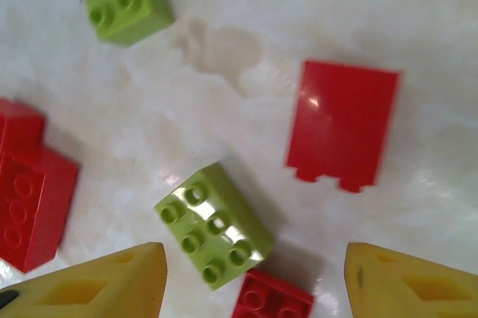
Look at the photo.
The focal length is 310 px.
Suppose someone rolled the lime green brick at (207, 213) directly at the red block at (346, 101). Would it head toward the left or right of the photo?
right
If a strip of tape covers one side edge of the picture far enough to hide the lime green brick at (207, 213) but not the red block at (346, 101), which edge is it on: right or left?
left
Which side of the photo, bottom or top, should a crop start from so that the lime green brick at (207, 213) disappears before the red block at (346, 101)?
bottom
